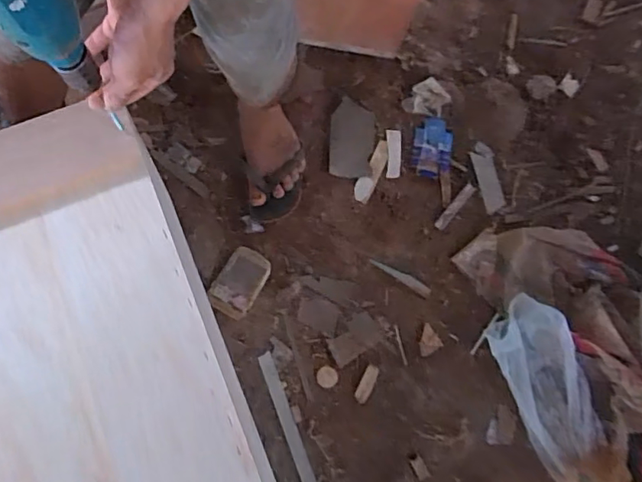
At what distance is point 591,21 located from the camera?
118.7 centimetres

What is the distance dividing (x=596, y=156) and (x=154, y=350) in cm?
97.2

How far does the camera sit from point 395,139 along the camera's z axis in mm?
1075

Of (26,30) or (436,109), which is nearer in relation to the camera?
(26,30)

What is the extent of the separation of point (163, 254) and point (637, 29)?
1137 mm

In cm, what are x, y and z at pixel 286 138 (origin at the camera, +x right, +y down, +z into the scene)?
(-7.0, -19.1, 100.5)

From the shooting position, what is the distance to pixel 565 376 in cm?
101.8

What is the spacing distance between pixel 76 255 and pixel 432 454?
2.331ft

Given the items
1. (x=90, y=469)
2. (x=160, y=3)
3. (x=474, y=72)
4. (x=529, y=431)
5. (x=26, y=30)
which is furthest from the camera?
(x=474, y=72)

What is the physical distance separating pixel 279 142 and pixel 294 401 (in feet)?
1.522

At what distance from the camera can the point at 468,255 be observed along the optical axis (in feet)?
3.447

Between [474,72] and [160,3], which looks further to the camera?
[474,72]

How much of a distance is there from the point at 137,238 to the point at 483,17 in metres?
0.920

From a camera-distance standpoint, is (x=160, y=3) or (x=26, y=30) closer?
(x=26, y=30)

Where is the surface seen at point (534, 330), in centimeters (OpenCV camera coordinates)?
(36.6, 15.7, 102.7)

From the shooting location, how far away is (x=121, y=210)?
538 mm

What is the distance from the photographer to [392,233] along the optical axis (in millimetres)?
1037

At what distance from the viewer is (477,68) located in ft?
3.724

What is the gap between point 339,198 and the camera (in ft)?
3.389

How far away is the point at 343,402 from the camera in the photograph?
0.964 meters

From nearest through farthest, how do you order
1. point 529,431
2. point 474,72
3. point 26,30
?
1. point 26,30
2. point 529,431
3. point 474,72

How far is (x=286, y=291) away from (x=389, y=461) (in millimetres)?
333

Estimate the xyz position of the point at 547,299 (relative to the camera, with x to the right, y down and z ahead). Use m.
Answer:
(0.398, 0.104, 1.054)
